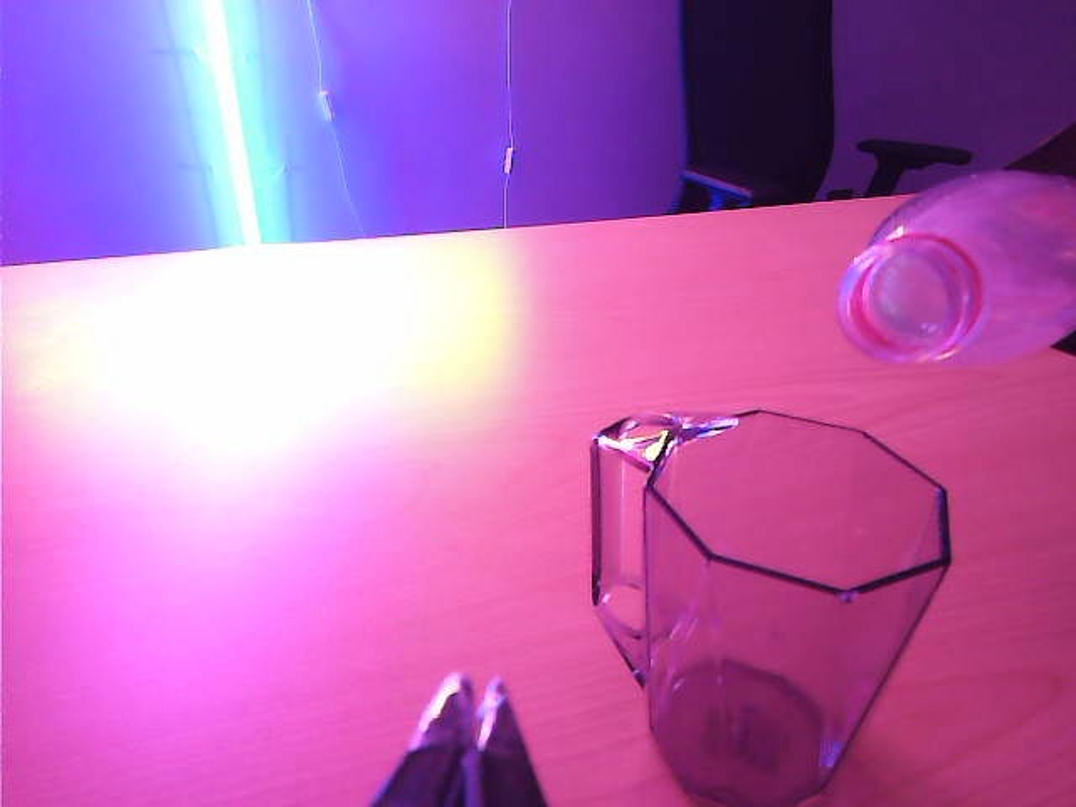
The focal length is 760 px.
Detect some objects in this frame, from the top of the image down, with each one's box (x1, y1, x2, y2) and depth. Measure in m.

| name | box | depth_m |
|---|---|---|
| black office chair | [676, 0, 972, 212] | 1.630 |
| neon tube light | [202, 0, 262, 244] | 1.607 |
| clear glass mug | [592, 410, 950, 807] | 0.177 |

